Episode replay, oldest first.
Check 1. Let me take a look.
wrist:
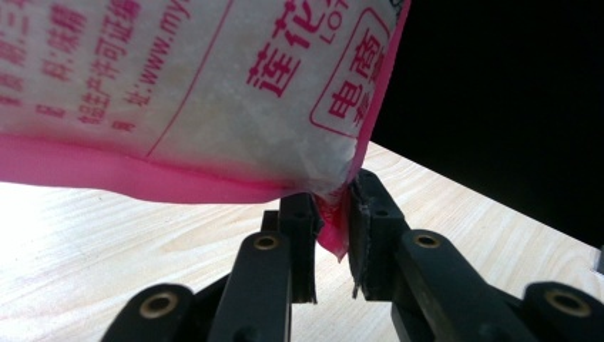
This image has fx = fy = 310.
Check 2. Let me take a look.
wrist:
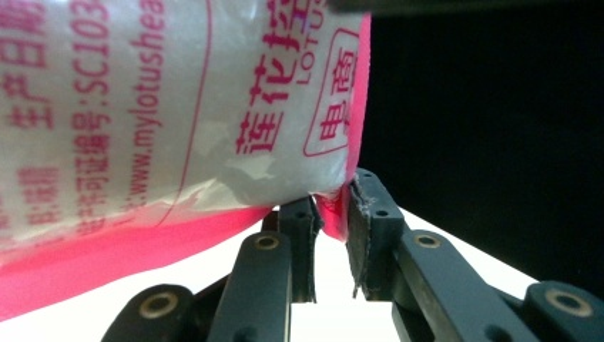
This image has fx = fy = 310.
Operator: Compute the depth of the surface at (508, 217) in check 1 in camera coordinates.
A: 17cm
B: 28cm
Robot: B: 28cm
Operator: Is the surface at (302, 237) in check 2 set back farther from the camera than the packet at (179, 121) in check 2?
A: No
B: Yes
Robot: B: Yes
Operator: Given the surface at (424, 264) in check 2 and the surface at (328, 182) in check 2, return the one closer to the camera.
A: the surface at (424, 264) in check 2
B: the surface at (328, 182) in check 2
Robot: A: the surface at (424, 264) in check 2
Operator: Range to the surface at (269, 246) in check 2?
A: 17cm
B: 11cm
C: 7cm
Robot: C: 7cm
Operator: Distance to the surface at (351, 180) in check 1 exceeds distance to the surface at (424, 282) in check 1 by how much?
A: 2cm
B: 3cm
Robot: B: 3cm
